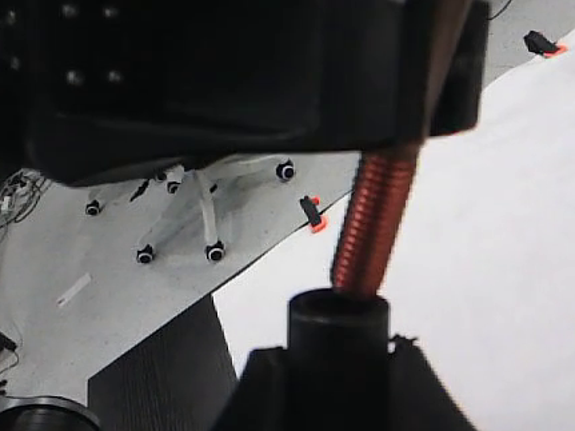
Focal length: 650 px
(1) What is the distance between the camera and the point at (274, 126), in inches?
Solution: 3.7 in.
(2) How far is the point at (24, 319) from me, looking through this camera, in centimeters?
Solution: 270.4 cm.
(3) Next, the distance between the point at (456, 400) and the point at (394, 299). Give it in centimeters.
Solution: 11.7 cm.
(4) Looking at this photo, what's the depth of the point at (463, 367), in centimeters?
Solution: 46.6 cm.
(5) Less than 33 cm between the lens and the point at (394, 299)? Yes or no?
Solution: No.
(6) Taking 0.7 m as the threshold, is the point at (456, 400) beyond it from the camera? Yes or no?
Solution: No.
